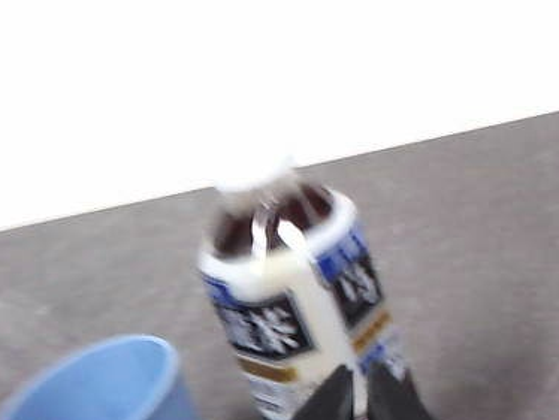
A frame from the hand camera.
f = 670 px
gripper tip distance to the drink at 293,301 (millimeters): 106
